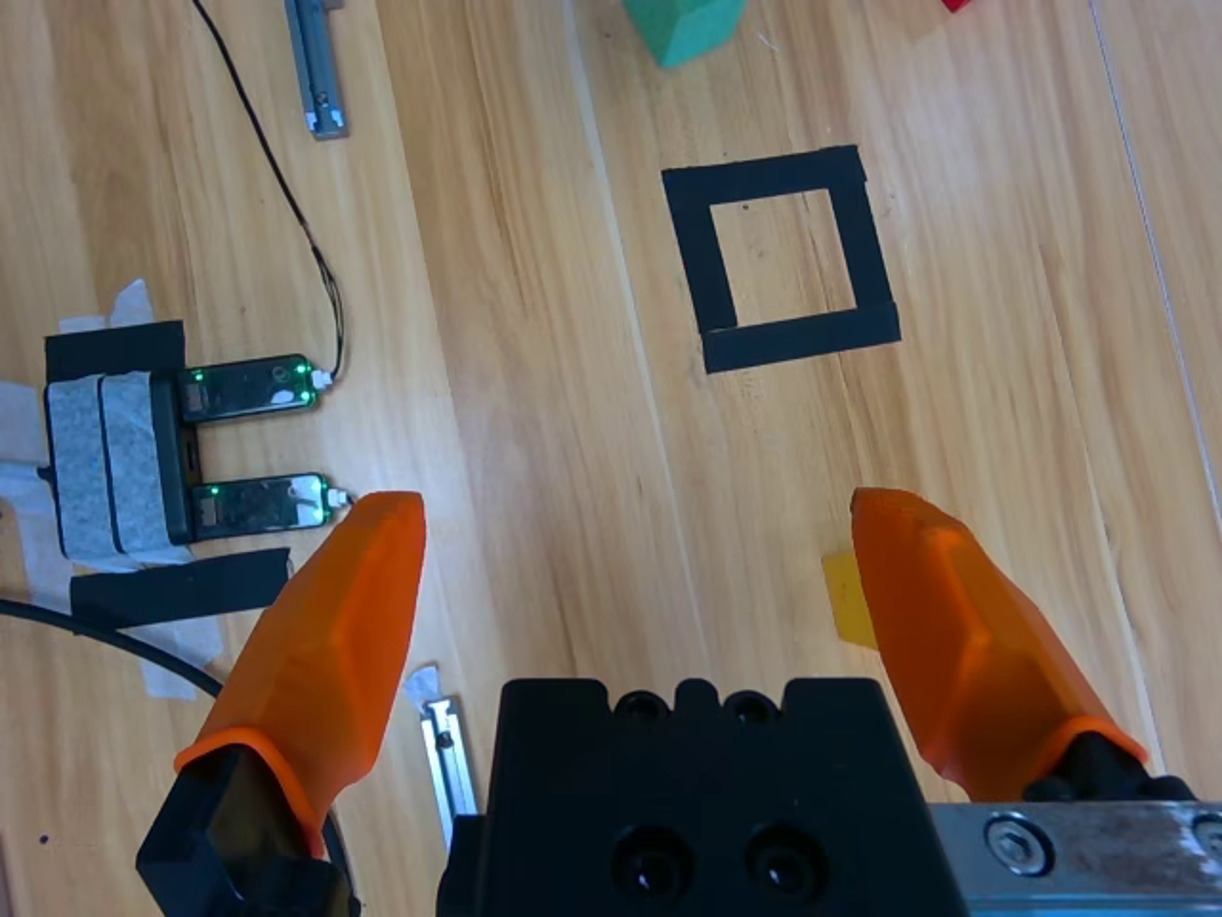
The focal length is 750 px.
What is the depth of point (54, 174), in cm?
32.3
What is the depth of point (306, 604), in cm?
10.5
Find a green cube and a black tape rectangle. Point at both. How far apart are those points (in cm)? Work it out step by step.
Green cube: at (697, 33), depth ≈ 34.6 cm
Black tape rectangle: at (226, 583), depth ≈ 32.2 cm
Gap across the image ≈ 32.7 cm
Depth gap = 34.6 - 32.2 = 2.4 cm
Total distance = √(gap across the image² + depth gap²) = √(32.7² + 2.4²) = 32.8 cm
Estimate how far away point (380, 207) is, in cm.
34.2
